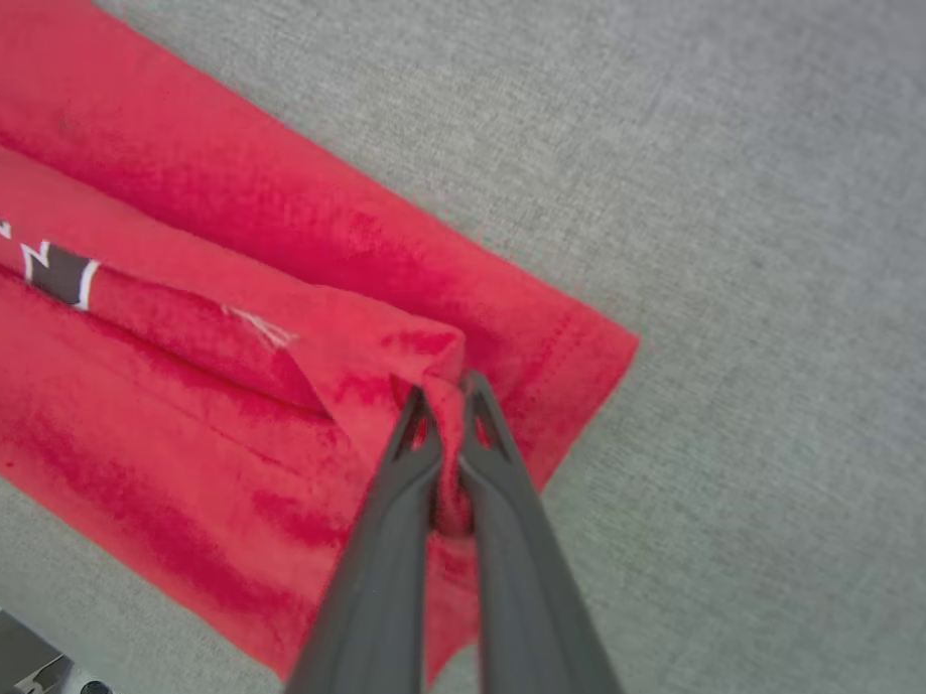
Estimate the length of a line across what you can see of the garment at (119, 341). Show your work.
Actual size ~ 14.3 cm
Edge pixels: (27, 493), (259, 111)
Size in pixels = sqrt((259 - 27)**2 + (493 - 111)**2) = 447 px
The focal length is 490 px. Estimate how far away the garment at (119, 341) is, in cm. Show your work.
Depth = focal length * actual size / size in pixels = 490 * 14.3 / 447 = 15.7 cm
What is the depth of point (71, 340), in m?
0.15
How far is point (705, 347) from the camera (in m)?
0.14
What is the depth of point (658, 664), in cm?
13.9
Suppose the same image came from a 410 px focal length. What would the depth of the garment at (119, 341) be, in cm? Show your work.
Depth = focal length * actual size / size in pixels = 410 * 14.3 / 447 = 13.1 cm
